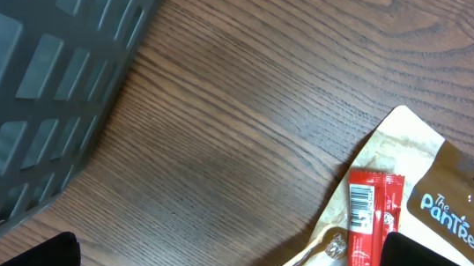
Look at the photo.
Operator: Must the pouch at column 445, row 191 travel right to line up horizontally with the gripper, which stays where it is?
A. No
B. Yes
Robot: A. No
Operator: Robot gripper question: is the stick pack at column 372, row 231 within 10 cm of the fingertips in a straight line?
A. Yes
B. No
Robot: B. No
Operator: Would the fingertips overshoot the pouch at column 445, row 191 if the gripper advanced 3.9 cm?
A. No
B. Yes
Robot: A. No
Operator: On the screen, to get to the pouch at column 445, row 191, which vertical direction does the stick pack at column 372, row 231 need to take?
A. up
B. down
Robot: A. up
